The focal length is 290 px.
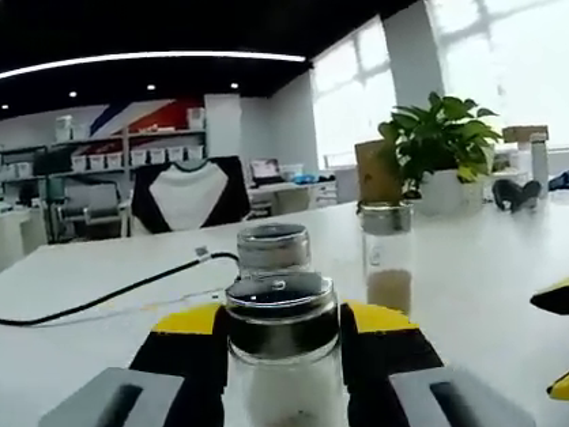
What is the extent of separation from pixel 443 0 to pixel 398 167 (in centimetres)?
236.9

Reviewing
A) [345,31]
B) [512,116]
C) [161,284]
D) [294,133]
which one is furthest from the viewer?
[294,133]

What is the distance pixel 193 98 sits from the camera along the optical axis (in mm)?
4862

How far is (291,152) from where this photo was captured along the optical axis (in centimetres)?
497.8

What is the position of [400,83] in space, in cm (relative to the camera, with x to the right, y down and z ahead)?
(122.2, -132.5, 258.0)

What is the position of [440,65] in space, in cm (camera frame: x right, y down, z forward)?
(144.6, -131.5, 208.7)

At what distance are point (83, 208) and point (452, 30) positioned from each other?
5.125 meters

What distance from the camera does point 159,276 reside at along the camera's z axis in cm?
35.2

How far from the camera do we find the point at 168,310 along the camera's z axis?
341 mm

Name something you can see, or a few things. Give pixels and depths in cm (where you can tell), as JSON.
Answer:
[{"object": "cable", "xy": [78, 309]}, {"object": "plant", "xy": [437, 148], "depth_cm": 72.9}, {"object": "white table", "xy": [496, 278], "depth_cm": 30.2}]

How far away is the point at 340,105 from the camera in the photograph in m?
3.633

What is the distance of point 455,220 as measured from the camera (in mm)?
646

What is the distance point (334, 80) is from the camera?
3.663m

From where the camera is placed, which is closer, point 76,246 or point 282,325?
point 282,325

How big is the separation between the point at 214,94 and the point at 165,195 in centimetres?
445.7

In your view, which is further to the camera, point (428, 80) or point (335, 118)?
point (335, 118)

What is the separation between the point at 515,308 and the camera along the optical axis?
222 millimetres

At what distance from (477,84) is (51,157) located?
4.625 meters
